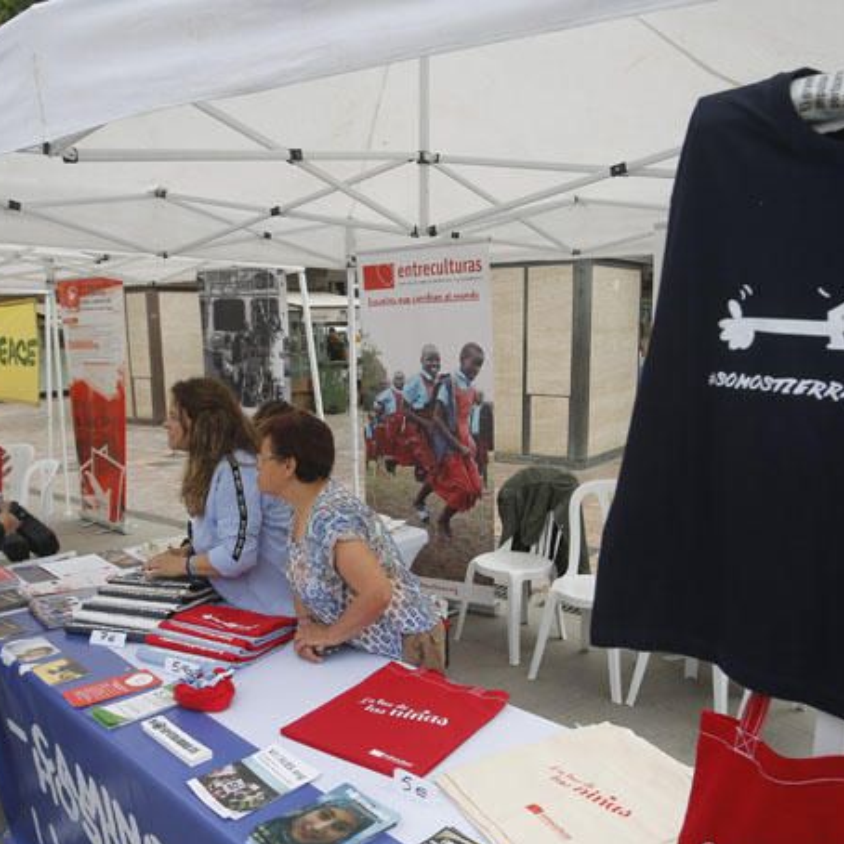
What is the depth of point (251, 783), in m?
1.49
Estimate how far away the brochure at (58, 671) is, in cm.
206.2
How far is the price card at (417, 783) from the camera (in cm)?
146.8
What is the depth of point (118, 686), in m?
1.93
